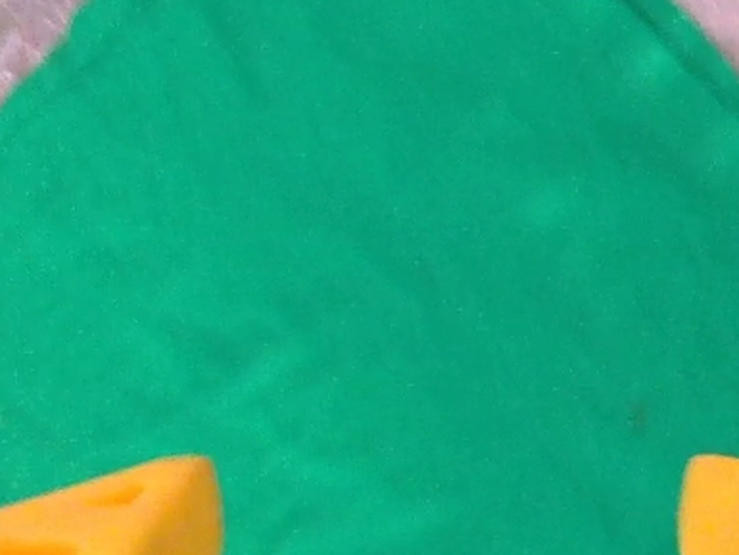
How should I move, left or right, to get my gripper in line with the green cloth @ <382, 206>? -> Left
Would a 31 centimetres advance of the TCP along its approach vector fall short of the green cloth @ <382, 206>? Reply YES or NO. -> NO
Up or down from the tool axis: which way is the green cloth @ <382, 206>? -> Down
